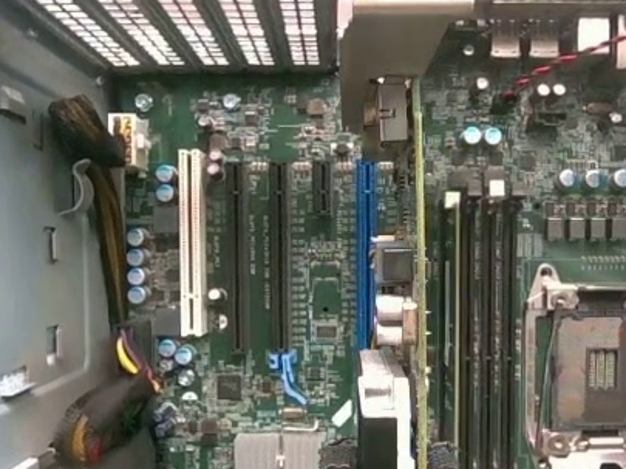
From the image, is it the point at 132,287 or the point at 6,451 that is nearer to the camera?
the point at 6,451

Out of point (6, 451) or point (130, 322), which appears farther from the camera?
point (130, 322)

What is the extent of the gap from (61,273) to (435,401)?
0.18 meters

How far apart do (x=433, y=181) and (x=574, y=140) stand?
0.234 ft

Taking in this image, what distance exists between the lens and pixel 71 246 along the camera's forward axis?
0.26m

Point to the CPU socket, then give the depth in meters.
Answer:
(600, 369), 0.285 meters

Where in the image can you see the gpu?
(385,429)

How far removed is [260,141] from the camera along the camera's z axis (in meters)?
0.30

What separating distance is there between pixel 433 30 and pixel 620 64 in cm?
18.0

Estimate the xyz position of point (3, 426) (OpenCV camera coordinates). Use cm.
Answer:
(-10.2, 6.3, 20.1)

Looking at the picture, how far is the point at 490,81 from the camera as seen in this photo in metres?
0.29

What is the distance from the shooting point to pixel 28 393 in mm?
218

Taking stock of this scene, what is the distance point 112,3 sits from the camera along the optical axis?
0.22 m

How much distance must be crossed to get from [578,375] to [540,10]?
17.0 centimetres

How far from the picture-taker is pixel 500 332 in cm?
28.6

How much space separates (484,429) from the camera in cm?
28.4

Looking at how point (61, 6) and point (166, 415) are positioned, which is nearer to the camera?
point (61, 6)

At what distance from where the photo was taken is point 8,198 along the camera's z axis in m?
0.21

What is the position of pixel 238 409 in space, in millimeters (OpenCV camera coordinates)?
(-36, 85, 293)
